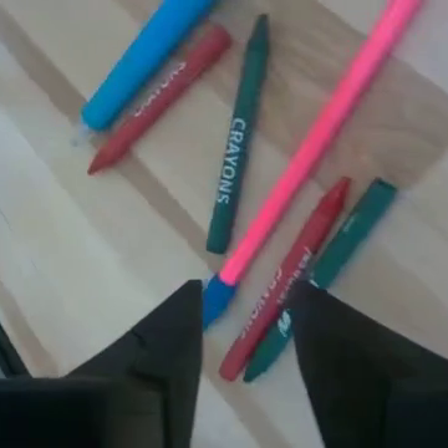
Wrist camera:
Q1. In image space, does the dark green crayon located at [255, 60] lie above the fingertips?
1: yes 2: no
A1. 1

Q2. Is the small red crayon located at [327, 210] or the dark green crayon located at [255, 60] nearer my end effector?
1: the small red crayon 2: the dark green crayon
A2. 1

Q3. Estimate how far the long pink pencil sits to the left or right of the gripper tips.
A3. Right by 16mm.

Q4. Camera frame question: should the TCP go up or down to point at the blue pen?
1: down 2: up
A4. 2

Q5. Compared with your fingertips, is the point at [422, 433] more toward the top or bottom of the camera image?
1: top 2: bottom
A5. 2

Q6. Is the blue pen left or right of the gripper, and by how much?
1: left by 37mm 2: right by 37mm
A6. 1

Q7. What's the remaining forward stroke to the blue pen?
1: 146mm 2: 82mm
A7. 2

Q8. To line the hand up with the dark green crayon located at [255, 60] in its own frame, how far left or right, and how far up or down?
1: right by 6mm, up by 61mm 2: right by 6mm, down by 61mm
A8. 1

